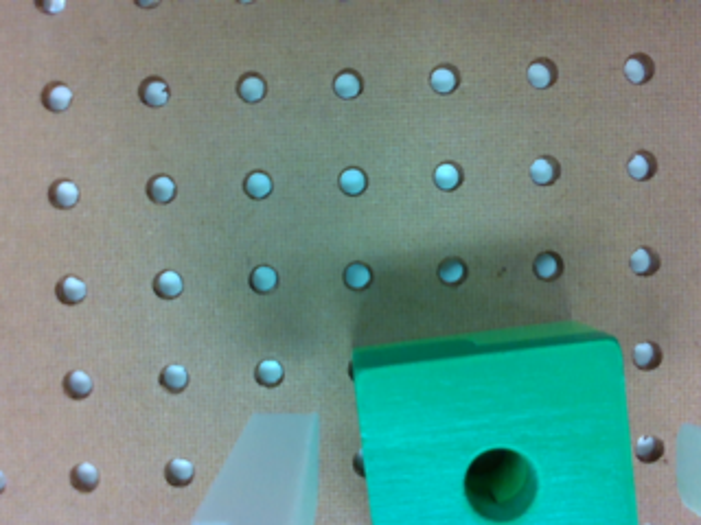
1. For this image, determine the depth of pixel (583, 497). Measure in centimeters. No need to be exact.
15cm
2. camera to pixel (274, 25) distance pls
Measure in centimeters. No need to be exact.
18cm
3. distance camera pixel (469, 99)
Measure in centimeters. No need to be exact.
18cm
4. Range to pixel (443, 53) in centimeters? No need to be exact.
18cm
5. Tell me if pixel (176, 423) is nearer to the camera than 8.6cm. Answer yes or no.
No
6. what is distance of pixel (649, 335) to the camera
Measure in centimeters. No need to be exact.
18cm
